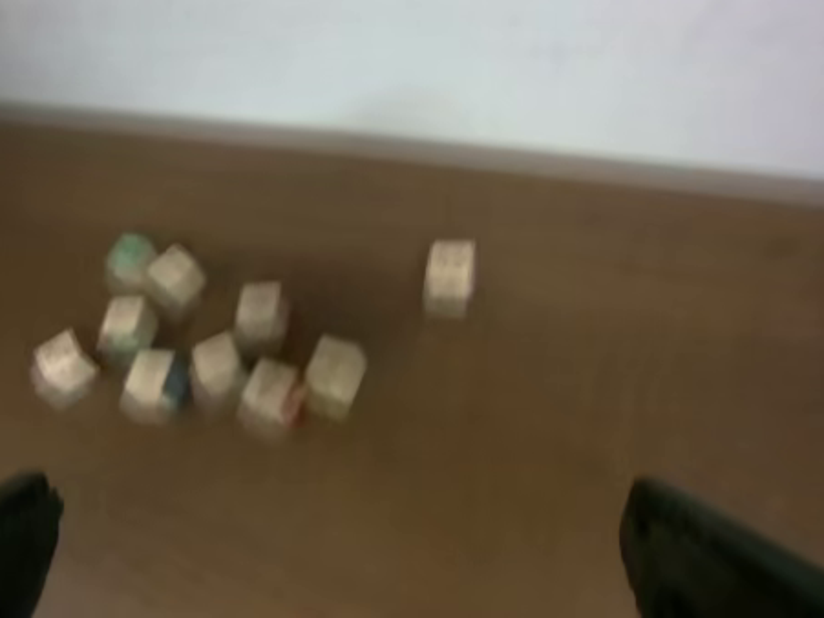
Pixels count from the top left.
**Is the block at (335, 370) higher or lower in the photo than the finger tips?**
higher

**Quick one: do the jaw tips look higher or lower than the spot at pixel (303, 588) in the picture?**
higher

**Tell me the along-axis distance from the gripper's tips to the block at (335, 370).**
approximately 27.4 cm

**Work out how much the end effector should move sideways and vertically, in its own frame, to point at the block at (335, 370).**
0.3 cm left, 14.9 cm down

